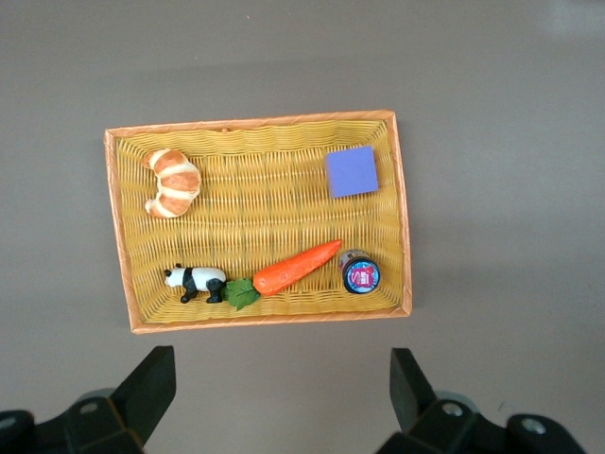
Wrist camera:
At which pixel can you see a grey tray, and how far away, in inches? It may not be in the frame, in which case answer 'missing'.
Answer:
missing
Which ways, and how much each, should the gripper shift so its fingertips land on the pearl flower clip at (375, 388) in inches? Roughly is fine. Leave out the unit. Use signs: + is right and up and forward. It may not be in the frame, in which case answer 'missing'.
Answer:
missing
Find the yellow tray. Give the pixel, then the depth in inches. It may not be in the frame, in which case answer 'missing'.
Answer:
(266, 218), 22 inches
